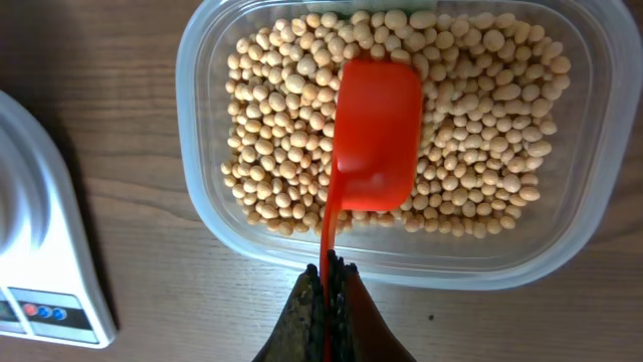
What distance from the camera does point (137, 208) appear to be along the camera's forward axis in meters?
0.239

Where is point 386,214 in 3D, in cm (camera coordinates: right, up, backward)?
(3.2, -1.7, -15.3)

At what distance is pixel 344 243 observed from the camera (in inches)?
5.85

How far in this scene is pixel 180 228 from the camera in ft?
0.777

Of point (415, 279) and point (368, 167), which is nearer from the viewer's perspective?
point (368, 167)

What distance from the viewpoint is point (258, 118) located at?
0.147m

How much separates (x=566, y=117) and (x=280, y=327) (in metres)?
0.124

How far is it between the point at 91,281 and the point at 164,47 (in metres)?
0.186

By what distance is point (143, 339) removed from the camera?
0.279 m

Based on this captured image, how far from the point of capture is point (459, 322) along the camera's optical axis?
0.218 m

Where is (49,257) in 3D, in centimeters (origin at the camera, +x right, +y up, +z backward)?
(-19.8, -5.8, -23.8)

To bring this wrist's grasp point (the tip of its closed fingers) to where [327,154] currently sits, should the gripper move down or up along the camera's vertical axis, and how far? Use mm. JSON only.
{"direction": "up", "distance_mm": 46}

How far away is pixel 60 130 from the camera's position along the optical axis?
230 mm

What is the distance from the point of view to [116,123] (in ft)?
0.722

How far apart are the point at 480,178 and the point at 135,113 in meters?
0.211

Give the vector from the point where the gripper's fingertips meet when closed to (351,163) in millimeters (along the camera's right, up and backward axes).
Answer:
(12, 40, -18)

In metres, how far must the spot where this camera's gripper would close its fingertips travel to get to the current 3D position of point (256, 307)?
0.170

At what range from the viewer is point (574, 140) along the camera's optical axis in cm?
11.7

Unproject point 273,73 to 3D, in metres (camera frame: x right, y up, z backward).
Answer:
(-0.019, 0.045, -0.140)

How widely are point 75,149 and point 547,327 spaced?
343mm

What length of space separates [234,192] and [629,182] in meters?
0.207

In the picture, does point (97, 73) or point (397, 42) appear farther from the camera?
point (97, 73)

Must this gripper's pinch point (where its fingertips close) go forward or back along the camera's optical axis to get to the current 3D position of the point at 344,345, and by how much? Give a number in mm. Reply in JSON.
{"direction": "back", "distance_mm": 33}

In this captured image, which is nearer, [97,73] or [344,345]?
[344,345]

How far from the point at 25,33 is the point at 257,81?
18.8 cm

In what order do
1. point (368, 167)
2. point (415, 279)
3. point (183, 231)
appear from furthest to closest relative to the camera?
point (183, 231), point (415, 279), point (368, 167)

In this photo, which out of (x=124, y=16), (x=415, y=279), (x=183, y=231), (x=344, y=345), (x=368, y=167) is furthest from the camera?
(x=183, y=231)
